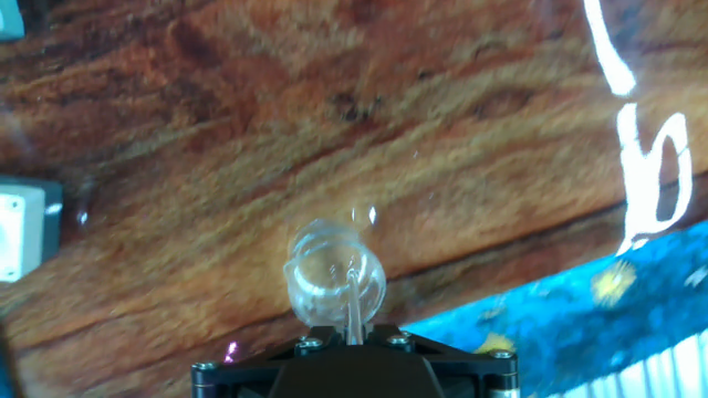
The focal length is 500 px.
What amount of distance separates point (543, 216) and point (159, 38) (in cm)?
45.2

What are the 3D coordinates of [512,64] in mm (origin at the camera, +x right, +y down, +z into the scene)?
(167, -153, 542)

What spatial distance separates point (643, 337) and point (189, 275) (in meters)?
0.562

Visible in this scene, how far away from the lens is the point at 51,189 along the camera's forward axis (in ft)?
1.534

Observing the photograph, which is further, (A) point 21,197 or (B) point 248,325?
(B) point 248,325

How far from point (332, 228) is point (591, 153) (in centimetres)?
31.0

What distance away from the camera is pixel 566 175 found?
57.7cm

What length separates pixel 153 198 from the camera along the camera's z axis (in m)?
0.508

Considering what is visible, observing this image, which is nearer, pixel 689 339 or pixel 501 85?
pixel 501 85

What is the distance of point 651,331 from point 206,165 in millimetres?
581

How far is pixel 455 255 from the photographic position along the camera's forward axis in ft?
1.886

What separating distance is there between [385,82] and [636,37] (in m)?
0.291

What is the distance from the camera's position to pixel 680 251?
2.046 feet

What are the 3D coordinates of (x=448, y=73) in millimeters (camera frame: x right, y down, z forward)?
(96, -141, 532)

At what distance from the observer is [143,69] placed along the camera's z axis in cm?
48.2

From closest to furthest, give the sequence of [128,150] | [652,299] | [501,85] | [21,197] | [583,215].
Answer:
[21,197]
[128,150]
[501,85]
[583,215]
[652,299]

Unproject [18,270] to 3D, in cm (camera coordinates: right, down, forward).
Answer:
(-28.6, 5.4, 42.1)

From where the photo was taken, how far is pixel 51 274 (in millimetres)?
509

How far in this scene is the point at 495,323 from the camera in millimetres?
602

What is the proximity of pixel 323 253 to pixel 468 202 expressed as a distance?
0.173m

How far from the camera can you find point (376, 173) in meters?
0.540

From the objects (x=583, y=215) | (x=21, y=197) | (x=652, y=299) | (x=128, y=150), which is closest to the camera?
(x=21, y=197)
